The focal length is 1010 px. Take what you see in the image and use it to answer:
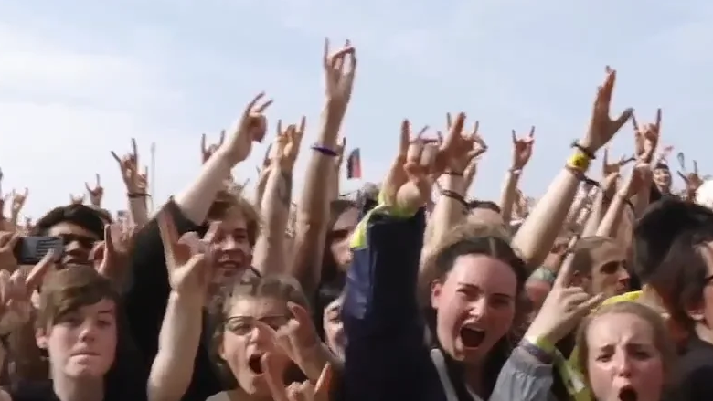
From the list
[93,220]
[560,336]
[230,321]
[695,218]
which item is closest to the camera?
[560,336]

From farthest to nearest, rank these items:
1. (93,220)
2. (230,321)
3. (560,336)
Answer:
1. (93,220)
2. (230,321)
3. (560,336)

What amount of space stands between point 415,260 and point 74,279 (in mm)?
1021

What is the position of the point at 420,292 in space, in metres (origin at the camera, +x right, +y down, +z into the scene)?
(0.18, 0.27, 2.94)

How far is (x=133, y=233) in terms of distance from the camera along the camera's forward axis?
380 centimetres

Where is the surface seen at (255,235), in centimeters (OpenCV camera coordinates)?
(-44, 15, 435)

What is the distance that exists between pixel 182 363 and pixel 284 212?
1.74m

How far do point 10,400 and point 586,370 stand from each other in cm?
155

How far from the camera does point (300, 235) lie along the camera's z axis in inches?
158

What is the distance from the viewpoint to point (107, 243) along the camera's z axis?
3611 millimetres

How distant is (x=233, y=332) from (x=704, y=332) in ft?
4.37

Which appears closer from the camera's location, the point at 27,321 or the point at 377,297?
the point at 377,297

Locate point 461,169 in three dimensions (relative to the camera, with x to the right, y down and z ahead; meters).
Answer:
(0.38, -0.11, 3.66)

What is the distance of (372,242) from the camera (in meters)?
2.47

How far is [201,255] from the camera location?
285 cm

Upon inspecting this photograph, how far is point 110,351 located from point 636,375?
1.40 metres

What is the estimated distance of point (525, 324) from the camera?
341cm

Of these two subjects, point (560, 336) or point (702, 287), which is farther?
point (702, 287)

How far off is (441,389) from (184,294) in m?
0.76

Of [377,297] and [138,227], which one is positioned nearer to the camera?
[377,297]

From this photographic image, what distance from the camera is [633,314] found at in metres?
2.45

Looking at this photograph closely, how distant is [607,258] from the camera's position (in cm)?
376

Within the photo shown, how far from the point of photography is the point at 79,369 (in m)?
2.74
